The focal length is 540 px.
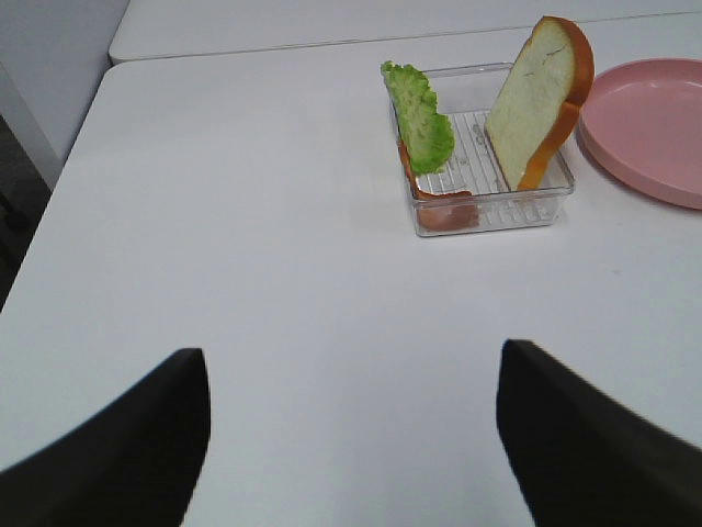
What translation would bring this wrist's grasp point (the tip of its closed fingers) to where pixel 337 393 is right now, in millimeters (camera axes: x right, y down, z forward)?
(-8, 77, 262)

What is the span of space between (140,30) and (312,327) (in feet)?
1.767

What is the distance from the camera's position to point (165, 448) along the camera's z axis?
9.4 cm

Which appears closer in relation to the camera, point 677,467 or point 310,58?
point 677,467

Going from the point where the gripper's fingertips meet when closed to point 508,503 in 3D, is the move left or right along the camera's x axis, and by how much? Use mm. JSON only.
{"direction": "right", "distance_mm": 97}

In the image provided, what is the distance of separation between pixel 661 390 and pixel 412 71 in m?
0.327

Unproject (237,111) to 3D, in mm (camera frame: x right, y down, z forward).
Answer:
(-126, -144, 611)

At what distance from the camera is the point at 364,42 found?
2.283 ft

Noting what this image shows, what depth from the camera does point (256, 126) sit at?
23.28 inches

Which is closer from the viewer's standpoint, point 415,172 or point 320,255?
point 320,255

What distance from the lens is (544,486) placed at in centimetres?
9.9

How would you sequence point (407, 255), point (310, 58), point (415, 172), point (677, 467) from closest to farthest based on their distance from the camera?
point (677, 467), point (407, 255), point (415, 172), point (310, 58)

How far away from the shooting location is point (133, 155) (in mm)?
569

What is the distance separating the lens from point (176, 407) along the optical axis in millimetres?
99

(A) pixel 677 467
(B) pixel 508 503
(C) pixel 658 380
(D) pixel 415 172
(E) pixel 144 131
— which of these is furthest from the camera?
(E) pixel 144 131

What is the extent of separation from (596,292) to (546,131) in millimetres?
135

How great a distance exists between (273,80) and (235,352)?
365 mm

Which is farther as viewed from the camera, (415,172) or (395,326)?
(415,172)

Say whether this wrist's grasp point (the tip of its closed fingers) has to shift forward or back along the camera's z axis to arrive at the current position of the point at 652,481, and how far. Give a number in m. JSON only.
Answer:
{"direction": "back", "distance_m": 0.054}

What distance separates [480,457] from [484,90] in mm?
380

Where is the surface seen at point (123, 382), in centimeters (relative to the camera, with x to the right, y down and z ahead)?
(-16.4, 10.4, 39.8)

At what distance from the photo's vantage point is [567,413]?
0.292 feet

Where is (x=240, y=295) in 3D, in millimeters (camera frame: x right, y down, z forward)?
(-89, 46, 443)

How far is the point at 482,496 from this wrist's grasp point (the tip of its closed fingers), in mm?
262

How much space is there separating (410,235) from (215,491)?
0.827 ft

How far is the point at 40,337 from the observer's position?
0.427 metres

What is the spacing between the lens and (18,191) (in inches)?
61.58
